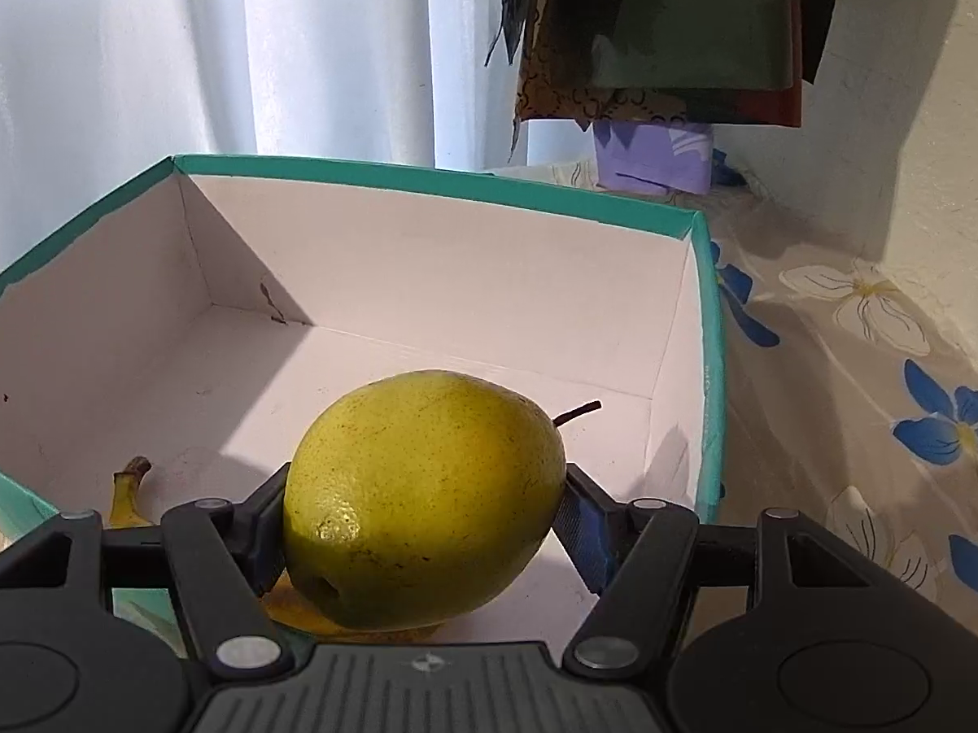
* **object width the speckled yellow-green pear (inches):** 2.0
